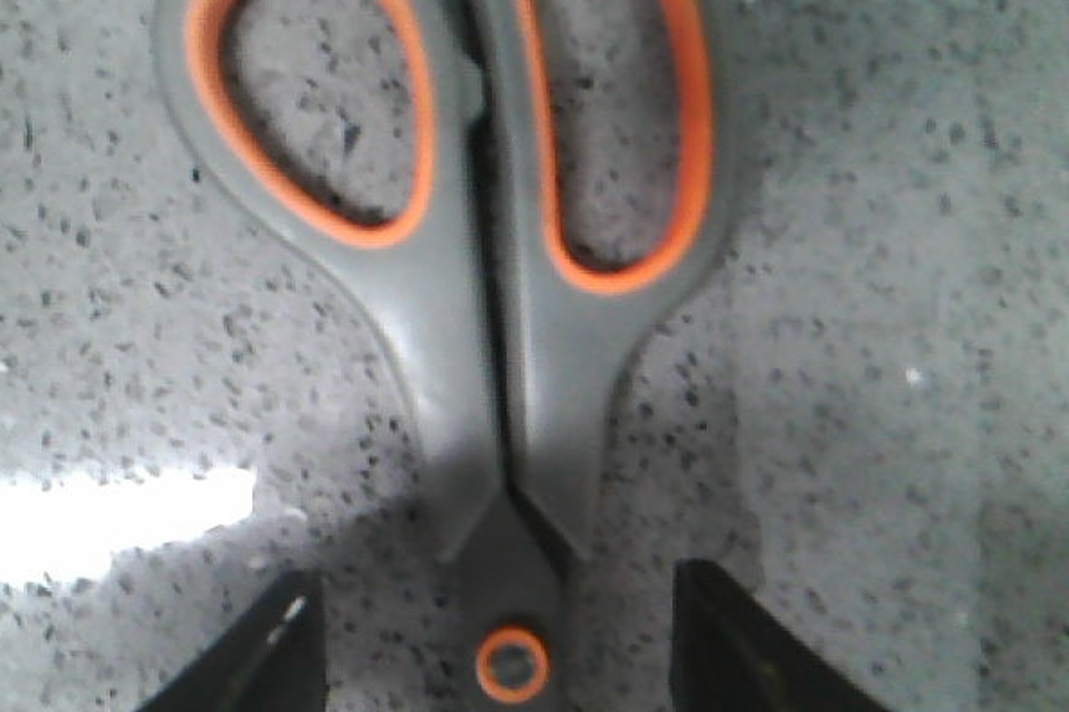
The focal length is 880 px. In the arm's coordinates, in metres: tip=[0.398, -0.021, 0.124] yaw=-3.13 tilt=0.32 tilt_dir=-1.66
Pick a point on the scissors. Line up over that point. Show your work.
Scissors: at (503, 337)
Going straight down, the gripper lands at: (501, 609)
Error right in the image ≈ 0.001 m
Error up in the image ≈ 0.039 m
Image right, in the arm's axes = (cos(yaw), sin(yaw)) = (cos(-3.13), sin(-3.13)) = (-1.000, -0.012)
Image up, in the arm's axes = (-sin(yaw), cos(yaw)) = (0.012, -1.000)
Move = error right × image right + error up × image up = 0.001 × (-1.000, -0.012) + 0.039 × (0.012, -1.000) = (-0.001, -0.039) m
New position = tip + move = (0.398, -0.021) + (-0.001, -0.039) = (0.397, -0.060) m
Length of the move = √((-0.001)² + (-0.039)²) = 0.039 m
Lined up already (within 0.02 m)? 0.039 ≥ 0.02, so no
